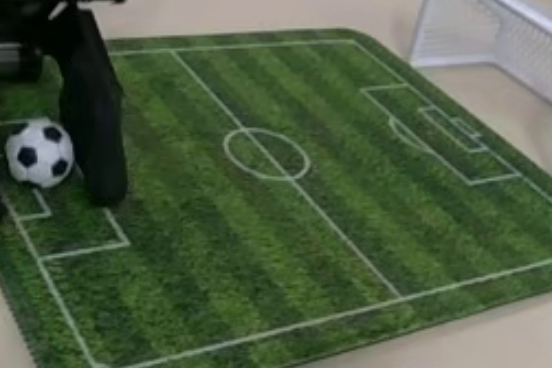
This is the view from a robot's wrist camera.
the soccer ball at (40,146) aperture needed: 2.2 cm
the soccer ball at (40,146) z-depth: 29.7 cm
